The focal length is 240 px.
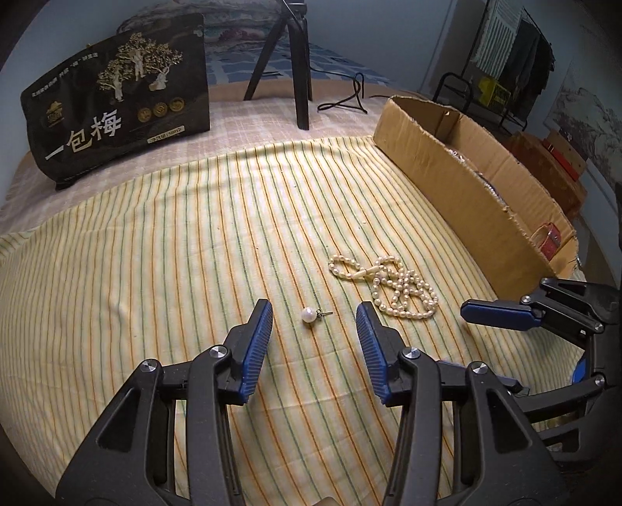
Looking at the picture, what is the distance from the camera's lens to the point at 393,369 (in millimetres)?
71

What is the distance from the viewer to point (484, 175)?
10.85 inches

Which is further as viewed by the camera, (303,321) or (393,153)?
(393,153)

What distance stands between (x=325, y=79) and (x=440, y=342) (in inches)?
20.13

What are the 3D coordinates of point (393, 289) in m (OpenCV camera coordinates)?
(0.056, 0.029, 0.156)

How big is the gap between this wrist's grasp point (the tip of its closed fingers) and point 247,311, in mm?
38

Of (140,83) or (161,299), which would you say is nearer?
(161,299)

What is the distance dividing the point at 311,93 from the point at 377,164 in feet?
0.665

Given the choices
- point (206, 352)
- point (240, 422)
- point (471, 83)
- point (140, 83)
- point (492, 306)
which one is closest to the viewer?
point (206, 352)

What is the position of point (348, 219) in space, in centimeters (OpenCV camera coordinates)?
(2.9, -2.1, 18.8)

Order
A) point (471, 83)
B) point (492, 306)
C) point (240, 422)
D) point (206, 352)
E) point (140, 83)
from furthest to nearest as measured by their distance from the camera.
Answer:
1. point (471, 83)
2. point (140, 83)
3. point (492, 306)
4. point (240, 422)
5. point (206, 352)

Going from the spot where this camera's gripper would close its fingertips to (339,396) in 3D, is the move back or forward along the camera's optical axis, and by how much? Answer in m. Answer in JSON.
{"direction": "back", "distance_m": 0.019}

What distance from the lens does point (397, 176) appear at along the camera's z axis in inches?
9.20

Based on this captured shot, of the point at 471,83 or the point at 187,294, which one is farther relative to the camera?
the point at 471,83

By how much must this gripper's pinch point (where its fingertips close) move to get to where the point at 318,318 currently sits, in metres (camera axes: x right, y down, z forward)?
(0.004, 0.007, 0.007)

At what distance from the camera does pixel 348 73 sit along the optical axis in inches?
22.75

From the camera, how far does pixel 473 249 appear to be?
18.1cm

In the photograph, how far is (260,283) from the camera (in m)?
0.145

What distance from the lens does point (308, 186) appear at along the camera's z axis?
0.201 meters

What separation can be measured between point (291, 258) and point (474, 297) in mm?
149

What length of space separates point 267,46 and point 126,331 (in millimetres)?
354

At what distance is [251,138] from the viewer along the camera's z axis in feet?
0.777

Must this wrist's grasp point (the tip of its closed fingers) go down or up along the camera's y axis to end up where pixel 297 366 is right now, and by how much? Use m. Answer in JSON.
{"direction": "down", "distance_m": 0.030}

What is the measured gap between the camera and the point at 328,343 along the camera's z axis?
0.129 meters

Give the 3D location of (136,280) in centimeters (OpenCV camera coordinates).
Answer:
(-11.8, 2.3, 12.9)

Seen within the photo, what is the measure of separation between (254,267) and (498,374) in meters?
0.201

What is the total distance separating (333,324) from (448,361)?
0.084 m
